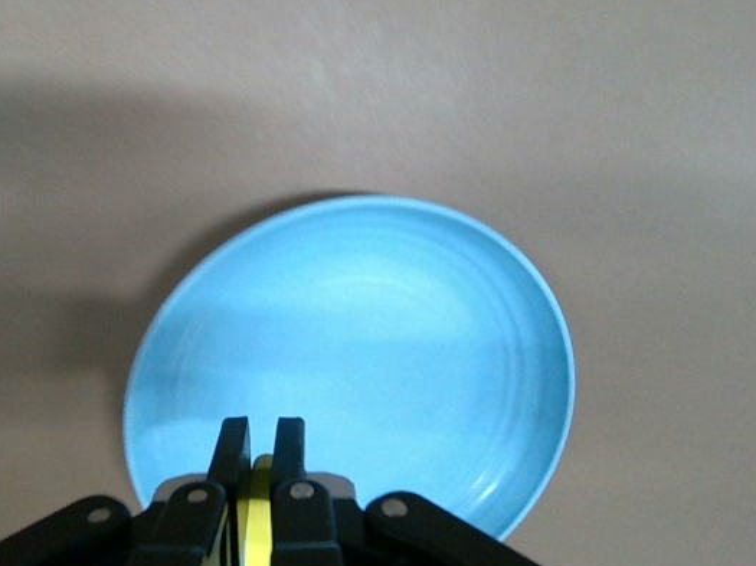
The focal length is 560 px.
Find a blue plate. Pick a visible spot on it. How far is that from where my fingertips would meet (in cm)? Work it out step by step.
Where the fingertips would meet: pixel (263, 445), depth ≈ 16.4 cm
Blue plate: pixel (380, 319), depth ≈ 24.8 cm
Forward = object depth − fingertip depth = 24.8 − 16.4 = 8.4 cm
Right of the fingertips ≈ 4.7 cm
Down from the fingertips ≈ -2.6 cm
Straight-line distance = √(forward² + right² + down²) = √(8.4² + 4.7² + (-2.6)²) = 10.0 cm
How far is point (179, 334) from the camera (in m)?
0.225
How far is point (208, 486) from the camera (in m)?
0.119
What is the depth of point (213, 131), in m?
0.224
